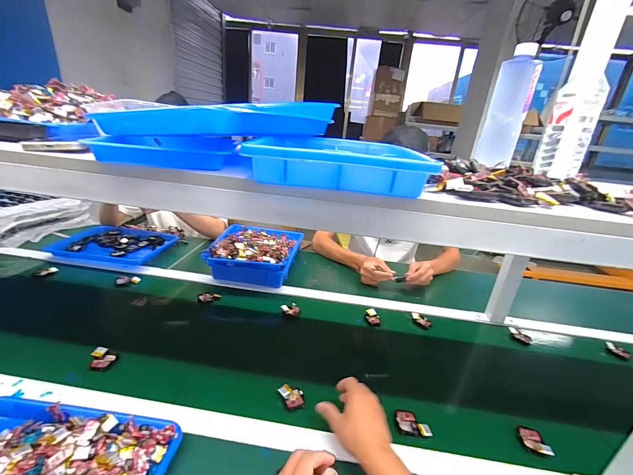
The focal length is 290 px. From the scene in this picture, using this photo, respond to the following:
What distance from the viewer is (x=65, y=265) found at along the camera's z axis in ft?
2.822

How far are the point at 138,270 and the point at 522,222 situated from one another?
954 millimetres

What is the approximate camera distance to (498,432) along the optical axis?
0.577 m

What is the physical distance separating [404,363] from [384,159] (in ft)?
3.262

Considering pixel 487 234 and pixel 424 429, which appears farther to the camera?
pixel 424 429

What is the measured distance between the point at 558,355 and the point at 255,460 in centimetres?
80.0

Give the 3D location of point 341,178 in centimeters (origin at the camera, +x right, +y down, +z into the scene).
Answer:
(2.9, -6.6, 33.2)

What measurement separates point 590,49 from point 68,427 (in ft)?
3.724

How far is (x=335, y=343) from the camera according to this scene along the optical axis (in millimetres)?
1103

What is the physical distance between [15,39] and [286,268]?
1856 mm

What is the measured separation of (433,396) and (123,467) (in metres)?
0.922

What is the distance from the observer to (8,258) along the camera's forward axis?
95.8 centimetres

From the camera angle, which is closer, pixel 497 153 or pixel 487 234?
pixel 487 234

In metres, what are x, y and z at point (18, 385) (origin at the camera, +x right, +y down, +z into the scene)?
(-0.525, 0.261, 0.519)

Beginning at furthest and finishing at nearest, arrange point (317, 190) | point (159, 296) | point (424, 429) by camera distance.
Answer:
point (159, 296) > point (424, 429) > point (317, 190)

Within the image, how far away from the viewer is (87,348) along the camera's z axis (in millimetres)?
587

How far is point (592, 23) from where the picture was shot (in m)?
0.588

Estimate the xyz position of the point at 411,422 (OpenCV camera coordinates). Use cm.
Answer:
(16.7, 32.4, 51.7)

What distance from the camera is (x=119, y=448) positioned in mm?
429

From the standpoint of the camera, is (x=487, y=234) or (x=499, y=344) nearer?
(x=487, y=234)

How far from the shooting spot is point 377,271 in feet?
2.963

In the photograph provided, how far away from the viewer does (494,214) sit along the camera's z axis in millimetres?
355

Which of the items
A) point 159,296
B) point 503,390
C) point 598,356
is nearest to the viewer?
point 598,356
